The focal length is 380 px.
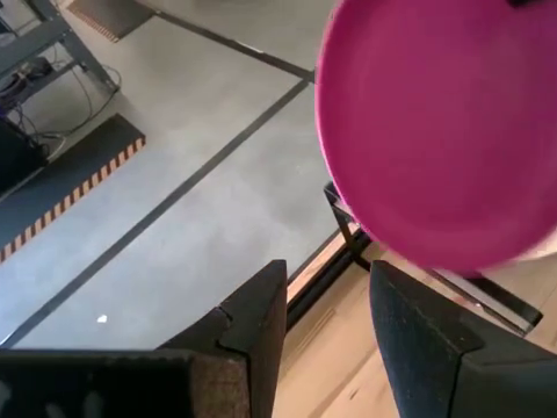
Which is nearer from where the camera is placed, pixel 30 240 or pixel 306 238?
pixel 306 238

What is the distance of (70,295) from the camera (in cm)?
183.1

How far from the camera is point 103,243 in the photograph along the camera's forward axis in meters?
1.961

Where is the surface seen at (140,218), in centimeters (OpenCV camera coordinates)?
(-70.7, 5.1, 197.7)

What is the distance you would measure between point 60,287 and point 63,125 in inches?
53.40

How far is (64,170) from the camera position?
2433mm

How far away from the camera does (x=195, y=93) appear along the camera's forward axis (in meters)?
2.507

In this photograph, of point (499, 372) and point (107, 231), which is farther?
point (107, 231)

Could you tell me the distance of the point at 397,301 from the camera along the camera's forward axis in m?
0.081

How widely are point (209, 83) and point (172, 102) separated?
10.95 inches

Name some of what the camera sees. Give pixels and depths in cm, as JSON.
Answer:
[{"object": "magenta plate", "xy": [464, 128], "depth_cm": 22.9}]

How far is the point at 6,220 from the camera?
2319mm

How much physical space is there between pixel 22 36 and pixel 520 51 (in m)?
2.952

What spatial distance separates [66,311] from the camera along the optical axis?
70.17 inches

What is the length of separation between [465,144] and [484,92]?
3.6 centimetres

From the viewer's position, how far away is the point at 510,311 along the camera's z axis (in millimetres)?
254

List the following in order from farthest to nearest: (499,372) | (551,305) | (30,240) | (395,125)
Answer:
(30,240) > (551,305) > (395,125) > (499,372)

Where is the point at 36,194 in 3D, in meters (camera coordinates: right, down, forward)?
(-1.486, -0.089, 2.374)
